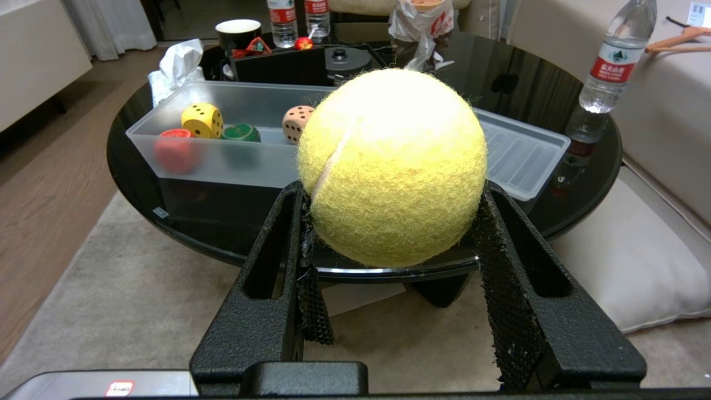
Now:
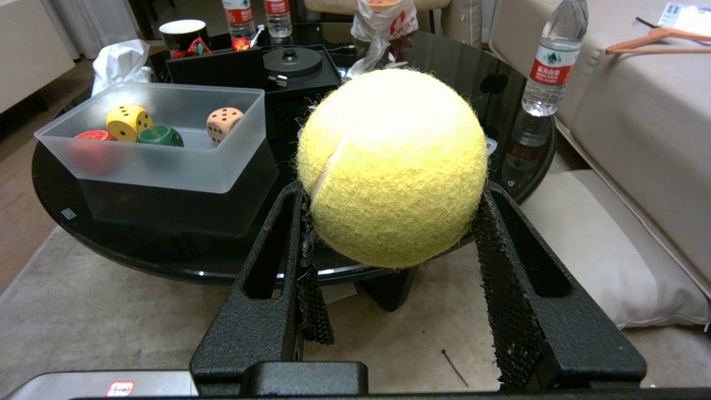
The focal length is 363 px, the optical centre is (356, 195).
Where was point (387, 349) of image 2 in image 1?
[444, 344]
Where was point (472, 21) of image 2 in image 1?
[490, 21]
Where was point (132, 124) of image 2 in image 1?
[208, 123]
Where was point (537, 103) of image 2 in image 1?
[596, 100]
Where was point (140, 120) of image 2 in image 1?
[214, 119]
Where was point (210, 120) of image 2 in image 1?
[287, 118]
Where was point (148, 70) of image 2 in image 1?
[200, 69]
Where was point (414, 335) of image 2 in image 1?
[467, 330]
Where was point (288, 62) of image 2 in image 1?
[338, 61]
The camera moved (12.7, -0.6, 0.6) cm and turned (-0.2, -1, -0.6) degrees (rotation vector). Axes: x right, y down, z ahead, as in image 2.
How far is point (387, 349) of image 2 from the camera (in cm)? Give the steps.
Same point in image 1: (444, 344)
Lens distortion: small
Without the rotation = (444, 344) rotated by (0.2, 1, 0.6) degrees = (449, 344)
Shift in x = 449 − 387 = 62 px
Pixels from centre = 449 − 356 = 93 px
Depth = (focal length × move right − pixels from centre × move ahead) ÷ shift = (363 × 12.7 − 93 × 0.6) ÷ 62 = (4610.1 − 55.8) ÷ 62 = 4554.3 ÷ 62 = 73.5 cm
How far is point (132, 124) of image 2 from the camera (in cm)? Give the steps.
Same point in image 1: (208, 123)
Lens distortion: small
Without the rotation = (208, 123) rotated by (0.2, 1, 0.6) degrees = (216, 121)
Shift in x = 216 − 132 = 84 px
Pixels from centre = 216 − 356 = -140 px
Depth = (focal length × move right − pixels from centre × move ahead) ÷ shift = (363 × 12.7 − (-140) × 0.6) ÷ 84 = (4610.1 − (-84)) ÷ 84 = 4694.1 ÷ 84 = 55.9 cm
